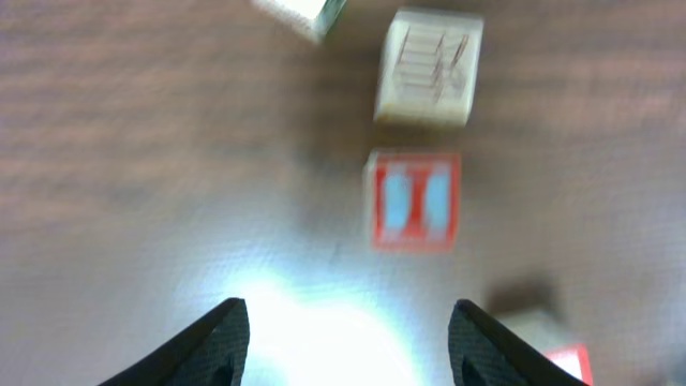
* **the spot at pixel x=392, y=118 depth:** 142 mm
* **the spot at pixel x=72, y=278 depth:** 155 mm
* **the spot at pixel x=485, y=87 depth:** 144 mm
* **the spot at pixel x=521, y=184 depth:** 150 mm
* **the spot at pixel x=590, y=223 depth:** 152 mm
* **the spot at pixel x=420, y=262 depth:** 154 mm
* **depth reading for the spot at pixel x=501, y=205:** 151 mm
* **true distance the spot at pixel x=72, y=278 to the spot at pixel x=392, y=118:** 158 mm
